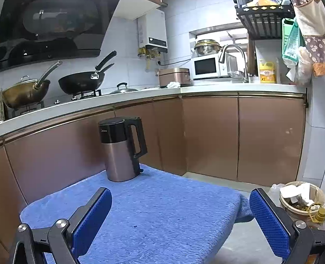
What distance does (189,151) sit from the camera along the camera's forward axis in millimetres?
1294

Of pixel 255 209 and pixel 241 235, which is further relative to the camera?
pixel 241 235

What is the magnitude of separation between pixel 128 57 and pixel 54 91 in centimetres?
80.6

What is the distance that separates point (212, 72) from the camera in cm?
150.5

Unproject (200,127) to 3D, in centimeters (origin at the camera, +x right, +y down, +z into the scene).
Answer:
(28.2, -3.5, 117.6)

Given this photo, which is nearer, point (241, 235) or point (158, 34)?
point (241, 235)

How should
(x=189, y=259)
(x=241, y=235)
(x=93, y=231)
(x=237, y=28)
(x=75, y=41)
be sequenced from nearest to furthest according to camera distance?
(x=93, y=231) < (x=189, y=259) < (x=241, y=235) < (x=75, y=41) < (x=237, y=28)

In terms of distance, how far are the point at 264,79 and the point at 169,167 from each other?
1110 mm

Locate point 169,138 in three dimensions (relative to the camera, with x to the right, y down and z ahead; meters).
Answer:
(0.051, 0.046, 1.156)

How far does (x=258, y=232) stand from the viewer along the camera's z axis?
26.18 inches

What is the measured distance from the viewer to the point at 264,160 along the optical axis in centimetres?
91.7

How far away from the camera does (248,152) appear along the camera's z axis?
0.98 m

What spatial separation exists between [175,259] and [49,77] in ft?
4.21

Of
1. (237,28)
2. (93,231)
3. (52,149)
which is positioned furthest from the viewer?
(237,28)

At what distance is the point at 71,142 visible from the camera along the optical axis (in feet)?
2.02

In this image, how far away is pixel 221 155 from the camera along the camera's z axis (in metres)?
1.12

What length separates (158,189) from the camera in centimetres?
52.8

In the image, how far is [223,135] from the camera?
1076 mm

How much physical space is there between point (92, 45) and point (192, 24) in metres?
1.12

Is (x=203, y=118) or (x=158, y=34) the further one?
(x=158, y=34)

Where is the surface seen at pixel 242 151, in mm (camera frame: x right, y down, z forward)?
(544, 129, 1009)

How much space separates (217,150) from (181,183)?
671 millimetres

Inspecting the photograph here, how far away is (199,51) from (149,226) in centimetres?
167.8
